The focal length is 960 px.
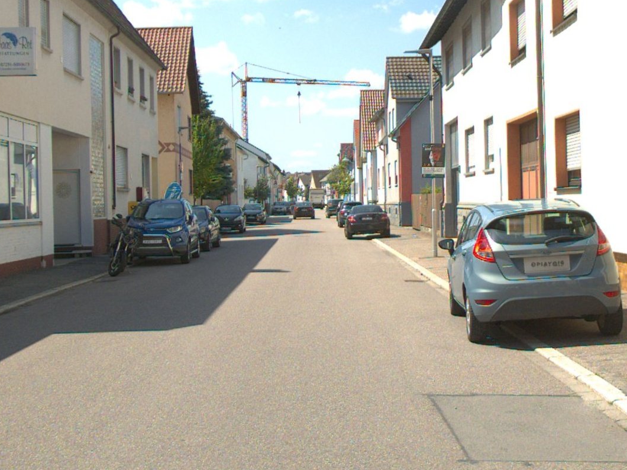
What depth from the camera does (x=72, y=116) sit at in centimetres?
2556

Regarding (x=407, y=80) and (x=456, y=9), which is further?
(x=407, y=80)

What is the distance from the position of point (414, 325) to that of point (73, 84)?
16.6m

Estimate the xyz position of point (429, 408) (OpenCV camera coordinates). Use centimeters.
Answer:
(85, 122, 709)

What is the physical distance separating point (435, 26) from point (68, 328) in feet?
68.5

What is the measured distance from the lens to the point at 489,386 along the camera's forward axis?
315 inches

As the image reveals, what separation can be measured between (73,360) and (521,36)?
15352 mm

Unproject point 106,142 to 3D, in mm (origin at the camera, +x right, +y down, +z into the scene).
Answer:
(-6469, -2755, 29957)

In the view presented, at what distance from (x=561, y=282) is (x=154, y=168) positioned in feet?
104

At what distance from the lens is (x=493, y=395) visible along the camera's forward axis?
770cm

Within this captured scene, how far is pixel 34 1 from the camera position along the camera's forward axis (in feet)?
72.7

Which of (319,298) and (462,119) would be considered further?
(462,119)

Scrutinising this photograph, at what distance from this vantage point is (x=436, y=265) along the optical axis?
71.9ft

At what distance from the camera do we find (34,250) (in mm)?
22116

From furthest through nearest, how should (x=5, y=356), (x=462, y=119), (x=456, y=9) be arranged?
(x=462, y=119) → (x=456, y=9) → (x=5, y=356)

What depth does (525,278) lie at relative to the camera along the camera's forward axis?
32.6 feet

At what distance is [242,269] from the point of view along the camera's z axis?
22.2 metres

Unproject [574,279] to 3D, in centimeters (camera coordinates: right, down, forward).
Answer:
(271, 44, 988)

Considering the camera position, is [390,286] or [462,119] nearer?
[390,286]

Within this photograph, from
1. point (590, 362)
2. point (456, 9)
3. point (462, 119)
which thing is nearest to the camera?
point (590, 362)

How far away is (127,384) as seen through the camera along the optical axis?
8.09 m

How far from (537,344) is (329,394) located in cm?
342

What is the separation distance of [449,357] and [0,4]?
14114mm
